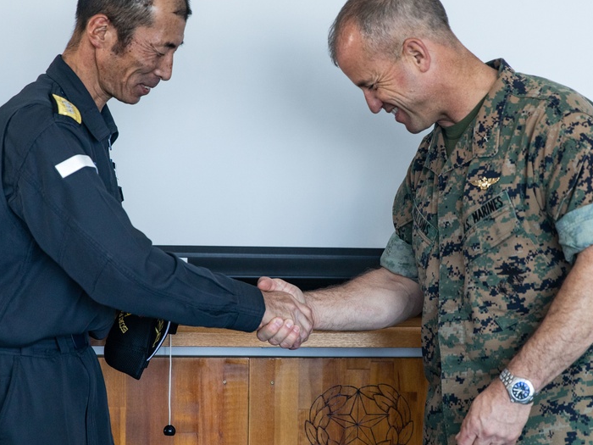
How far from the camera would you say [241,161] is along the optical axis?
2.47 metres

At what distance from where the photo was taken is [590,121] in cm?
157

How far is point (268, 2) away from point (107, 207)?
105 cm

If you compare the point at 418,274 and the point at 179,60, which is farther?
the point at 179,60

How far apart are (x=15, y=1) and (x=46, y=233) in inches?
43.1

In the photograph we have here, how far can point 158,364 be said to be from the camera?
84.7 inches

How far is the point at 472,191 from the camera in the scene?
169cm

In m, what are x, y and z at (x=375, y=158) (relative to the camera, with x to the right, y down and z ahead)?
(0.23, -0.19, 2.48)

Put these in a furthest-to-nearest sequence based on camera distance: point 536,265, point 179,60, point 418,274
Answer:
1. point 179,60
2. point 418,274
3. point 536,265

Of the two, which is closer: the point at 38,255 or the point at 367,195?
the point at 38,255

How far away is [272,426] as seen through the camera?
2.16 meters

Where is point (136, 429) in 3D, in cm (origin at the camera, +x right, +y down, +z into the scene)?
(-41, 53, 216)

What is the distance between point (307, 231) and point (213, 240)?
28 centimetres

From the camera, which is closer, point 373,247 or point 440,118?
point 440,118

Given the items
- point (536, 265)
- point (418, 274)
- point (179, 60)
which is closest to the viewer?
point (536, 265)

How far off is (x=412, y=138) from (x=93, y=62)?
1025mm

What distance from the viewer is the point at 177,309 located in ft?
5.64

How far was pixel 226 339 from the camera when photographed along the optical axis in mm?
2097

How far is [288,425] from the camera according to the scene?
7.10 feet

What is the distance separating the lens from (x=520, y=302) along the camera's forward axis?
1644mm

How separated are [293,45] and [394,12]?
2.56 ft

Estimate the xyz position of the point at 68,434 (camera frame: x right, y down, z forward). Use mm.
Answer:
(-467, 433, 1725)

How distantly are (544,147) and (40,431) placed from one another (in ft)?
3.72
